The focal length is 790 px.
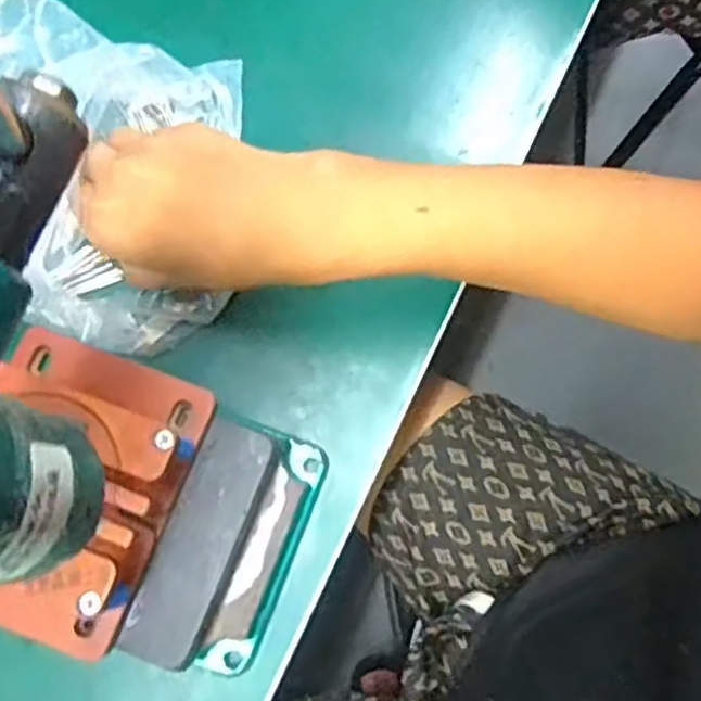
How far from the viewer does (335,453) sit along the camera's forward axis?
399 mm

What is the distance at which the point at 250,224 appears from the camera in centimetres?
32.8

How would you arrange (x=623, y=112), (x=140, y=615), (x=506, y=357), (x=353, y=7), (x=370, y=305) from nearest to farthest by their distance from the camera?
(x=140, y=615) → (x=370, y=305) → (x=353, y=7) → (x=506, y=357) → (x=623, y=112)

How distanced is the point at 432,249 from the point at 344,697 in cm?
41.6

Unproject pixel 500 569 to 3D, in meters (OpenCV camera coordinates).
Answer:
(0.103, 0.149, 0.546)

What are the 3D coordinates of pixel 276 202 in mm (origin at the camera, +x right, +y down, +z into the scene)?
(-31, -62, 326)

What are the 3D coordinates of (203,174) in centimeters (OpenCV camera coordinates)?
(-6.2, -7.4, 33.2)

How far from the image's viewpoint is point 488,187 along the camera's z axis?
335mm

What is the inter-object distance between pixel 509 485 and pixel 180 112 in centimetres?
32.8

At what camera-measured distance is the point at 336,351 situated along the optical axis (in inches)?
16.22

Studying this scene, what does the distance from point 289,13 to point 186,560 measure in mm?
311

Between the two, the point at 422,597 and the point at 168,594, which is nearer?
the point at 168,594

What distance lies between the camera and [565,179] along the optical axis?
340mm

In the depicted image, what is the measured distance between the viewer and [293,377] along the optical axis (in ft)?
1.342

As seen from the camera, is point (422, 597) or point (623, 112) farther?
point (623, 112)

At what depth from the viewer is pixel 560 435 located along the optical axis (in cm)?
59.9

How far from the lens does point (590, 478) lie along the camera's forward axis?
0.564 metres

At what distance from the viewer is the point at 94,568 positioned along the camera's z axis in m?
0.291

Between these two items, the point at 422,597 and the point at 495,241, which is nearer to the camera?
the point at 495,241

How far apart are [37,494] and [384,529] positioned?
0.430 meters

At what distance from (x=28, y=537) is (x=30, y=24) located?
1.101 ft

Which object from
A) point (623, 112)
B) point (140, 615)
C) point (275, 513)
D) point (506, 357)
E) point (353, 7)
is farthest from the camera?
point (623, 112)

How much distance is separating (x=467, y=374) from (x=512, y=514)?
0.589m
